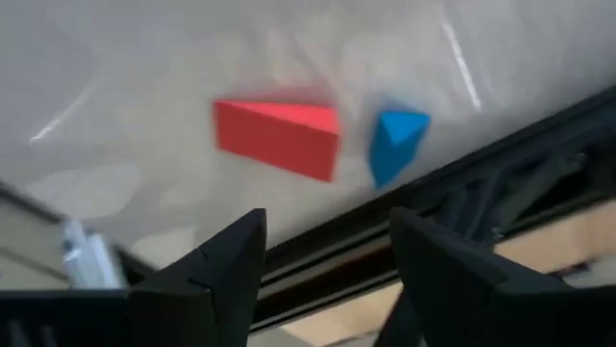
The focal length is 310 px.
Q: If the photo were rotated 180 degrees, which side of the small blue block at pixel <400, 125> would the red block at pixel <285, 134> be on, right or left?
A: right
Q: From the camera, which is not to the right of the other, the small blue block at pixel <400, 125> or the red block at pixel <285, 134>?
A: the red block
